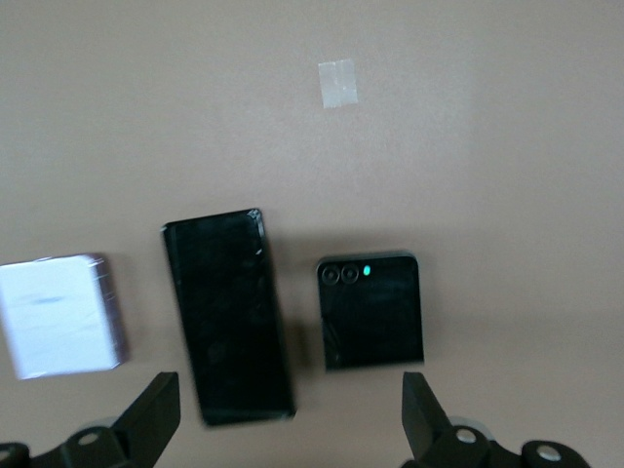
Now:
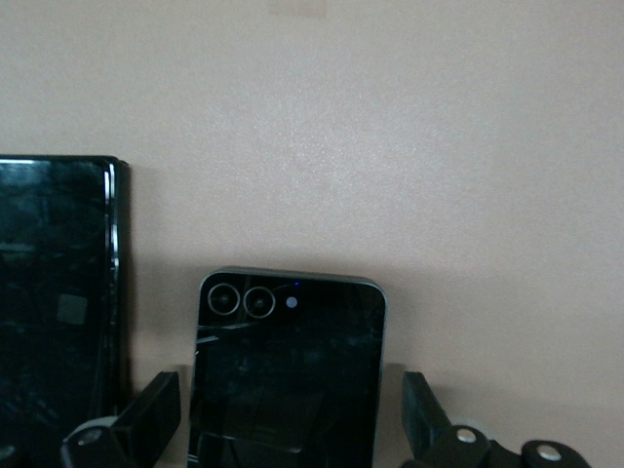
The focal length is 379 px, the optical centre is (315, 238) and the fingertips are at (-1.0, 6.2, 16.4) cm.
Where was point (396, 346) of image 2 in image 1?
[427, 293]
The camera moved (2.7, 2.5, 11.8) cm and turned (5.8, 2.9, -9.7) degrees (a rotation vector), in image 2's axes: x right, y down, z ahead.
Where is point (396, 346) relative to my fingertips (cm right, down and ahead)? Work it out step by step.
In image 1: (427, 293)
Lens distortion: small
With the camera's turn undone = (427, 293) rotated by (-5.8, -2.9, 9.7) degrees = (395, 349)
Shift in y = 349 - 346 = 3 px, too small to triangulate
Depth by eye ≈ 15.8 cm
Right of the camera = (x - centre x) * depth / focal length = (396 - 315) * 15.8 / 379 = 3.4 cm
Down from the camera = (y - centre y) * depth / focal length = (346 - 238) * 15.8 / 379 = 4.5 cm
Offset = (right, down, depth) - fingertips = (3.4, 4.5, 15.8) - (-1.0, 6.2, 16.4) = (4.4, -1.7, -0.6) cm
Between the fingers? maybe
